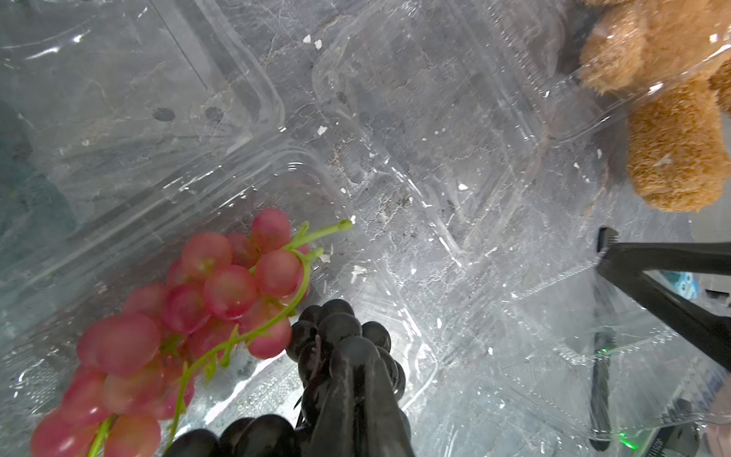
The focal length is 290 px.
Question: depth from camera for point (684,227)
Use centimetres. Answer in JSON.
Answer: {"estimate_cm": 42.3}

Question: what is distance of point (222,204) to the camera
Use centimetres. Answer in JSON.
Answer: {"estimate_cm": 16.0}

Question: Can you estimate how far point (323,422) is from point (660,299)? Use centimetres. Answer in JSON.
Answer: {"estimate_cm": 14.8}

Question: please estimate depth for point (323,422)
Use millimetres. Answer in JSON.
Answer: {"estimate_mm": 69}

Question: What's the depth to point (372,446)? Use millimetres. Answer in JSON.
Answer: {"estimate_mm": 64}

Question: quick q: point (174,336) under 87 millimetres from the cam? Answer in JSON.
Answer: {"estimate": false}

